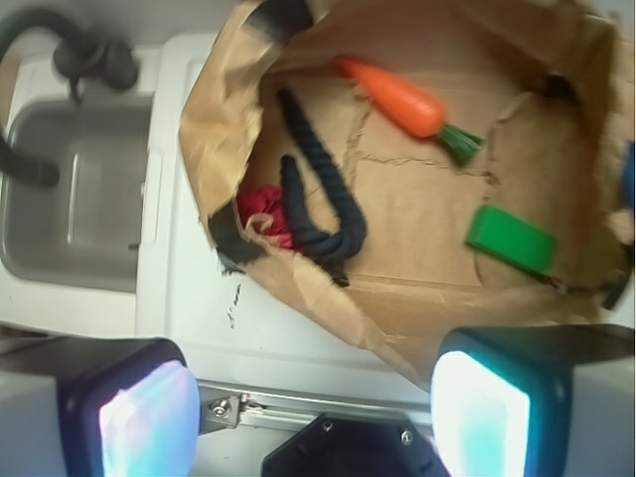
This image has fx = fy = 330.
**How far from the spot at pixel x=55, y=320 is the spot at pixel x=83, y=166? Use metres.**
approx 0.176 metres

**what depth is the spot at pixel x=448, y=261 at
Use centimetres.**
24.8 centimetres or so.

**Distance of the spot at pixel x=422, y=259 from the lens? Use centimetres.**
Roughly 25.0 centimetres from the viewpoint.

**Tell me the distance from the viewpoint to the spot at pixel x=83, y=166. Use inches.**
The depth is 14.3 inches.

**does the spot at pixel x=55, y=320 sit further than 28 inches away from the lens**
no

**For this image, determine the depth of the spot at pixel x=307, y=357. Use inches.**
It's 10.2 inches away.

